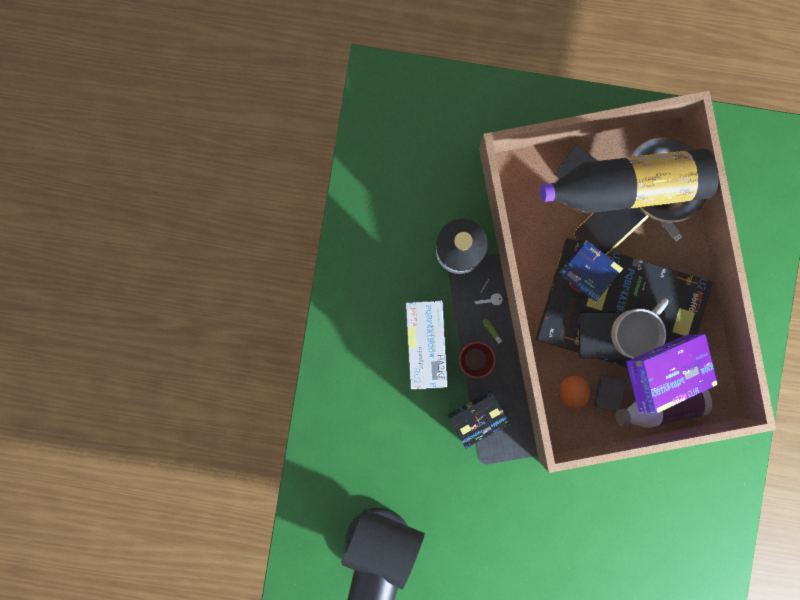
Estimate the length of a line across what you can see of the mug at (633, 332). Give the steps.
Physical size: about 9.6 cm
Endpoints: (612, 340), (662, 323)
Apparent size = sqrt((662 - 612)^2 + (340 - 323)^2) = 53 px
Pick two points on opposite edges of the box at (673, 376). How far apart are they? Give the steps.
Physical size: about 10.1 cm
Endpoints: (660, 346), (683, 399)
Apparent size = sqrt((683 - 660)^2 + (399 - 346)^2) = 58 px
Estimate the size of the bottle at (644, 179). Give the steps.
Physical size: about 32.0 cm
Endpoints: (540, 193), (717, 171)
Apparent size = sqrt((717 - 540)^2 + (193 - 171)^2) = 178 px
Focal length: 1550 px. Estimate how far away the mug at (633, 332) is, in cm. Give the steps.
Depth = focal length * physical size / apparent size = 1550 * 9.6 / 53 = 280.8 cm
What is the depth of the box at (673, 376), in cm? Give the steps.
Depth = focal length * physical size / apparent size = 1550 * 10.1 / 58 = 269.9 cm
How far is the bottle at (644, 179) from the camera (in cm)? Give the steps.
Depth = focal length * physical size / apparent size = 1550 * 32.0 / 178 = 278.7 cm
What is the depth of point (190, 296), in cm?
360.4
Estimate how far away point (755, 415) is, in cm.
277.1
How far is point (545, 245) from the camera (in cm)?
291.3
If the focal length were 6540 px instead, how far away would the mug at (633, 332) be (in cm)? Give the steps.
Depth = focal length * physical size / apparent size = 6540 * 9.6 / 53 = 1184.6 cm
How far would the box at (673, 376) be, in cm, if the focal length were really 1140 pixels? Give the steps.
Depth = focal length * physical size / apparent size = 1140 * 10.1 / 58 = 198.5 cm
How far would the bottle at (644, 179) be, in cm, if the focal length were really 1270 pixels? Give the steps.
Depth = focal length * physical size / apparent size = 1270 * 32.0 / 178 = 228.3 cm
